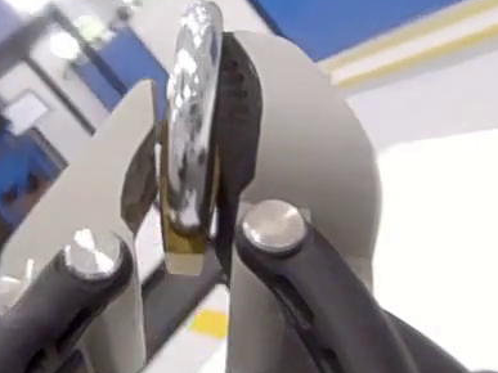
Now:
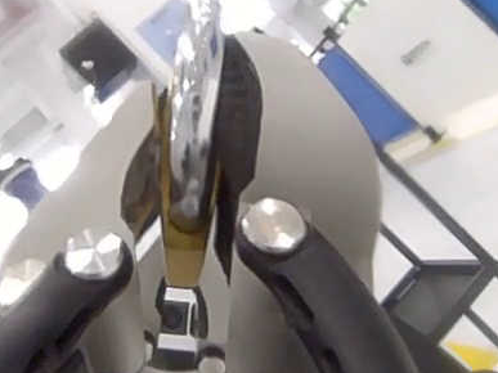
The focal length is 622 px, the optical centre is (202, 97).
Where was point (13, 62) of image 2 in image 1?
out of view
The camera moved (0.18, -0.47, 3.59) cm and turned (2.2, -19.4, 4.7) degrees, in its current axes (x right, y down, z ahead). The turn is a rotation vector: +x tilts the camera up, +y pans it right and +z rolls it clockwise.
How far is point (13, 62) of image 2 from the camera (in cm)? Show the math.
In image 1: out of view, so can't triangulate
Depth by eye ≈ 551.4 cm
